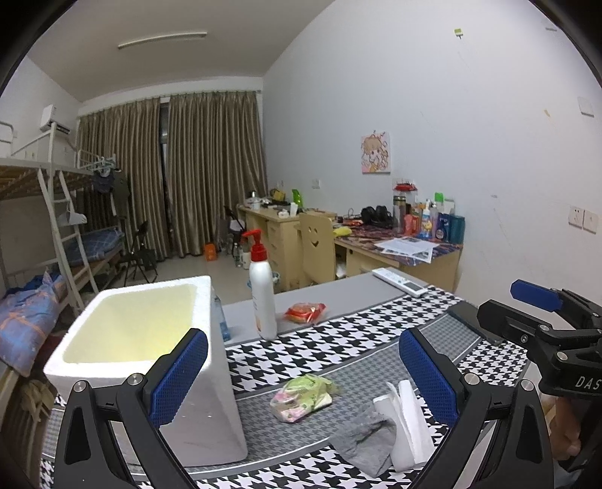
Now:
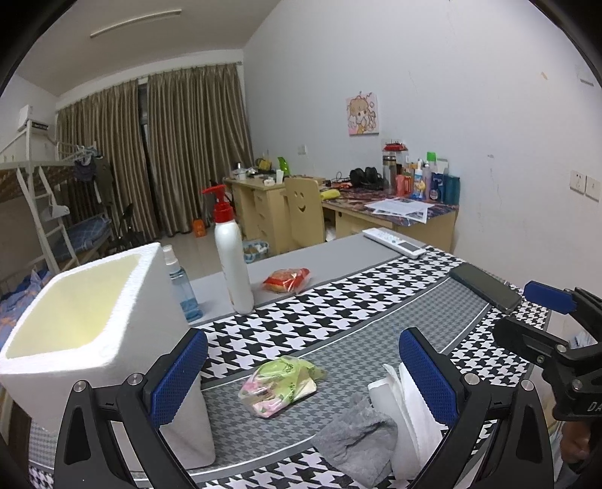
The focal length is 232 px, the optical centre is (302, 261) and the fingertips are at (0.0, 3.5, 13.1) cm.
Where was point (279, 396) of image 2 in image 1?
[303, 405]
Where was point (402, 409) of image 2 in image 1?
[400, 418]
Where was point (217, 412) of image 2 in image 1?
[248, 418]
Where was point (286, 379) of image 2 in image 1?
[309, 392]
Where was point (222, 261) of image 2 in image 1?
[254, 294]
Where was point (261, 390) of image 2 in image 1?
[289, 399]
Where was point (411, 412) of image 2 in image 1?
[407, 421]
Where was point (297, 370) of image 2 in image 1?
[318, 385]
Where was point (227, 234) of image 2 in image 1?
[261, 271]
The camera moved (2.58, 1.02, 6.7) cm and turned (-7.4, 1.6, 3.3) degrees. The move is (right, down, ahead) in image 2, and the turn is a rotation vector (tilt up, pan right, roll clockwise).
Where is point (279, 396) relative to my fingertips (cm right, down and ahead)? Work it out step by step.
In image 1: (303, 405)
Lens distortion: too large to triangulate
Depth: about 20.5 cm
Right of the camera: about -2.3 cm
Down from the camera: about 13.6 cm
Offset = (right, down, depth) - fingertips = (-2.3, 13.6, 20.5) - (0.0, 3.5, 13.1) = (-2.3, 10.1, 7.4) cm
Would closing now pinch that exact spot? no
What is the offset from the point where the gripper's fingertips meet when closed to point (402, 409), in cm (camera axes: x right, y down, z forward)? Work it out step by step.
In image 1: (400, 418)
Lens distortion: too large to triangulate
Depth: about 17.1 cm
Right of the camera: about 9.4 cm
Down from the camera: about 13.9 cm
Offset = (right, down, depth) - fingertips = (9.4, 13.9, 17.1) - (0.0, 3.5, 13.1) = (9.4, 10.4, 4.0) cm
Would closing now pinch that exact spot? no
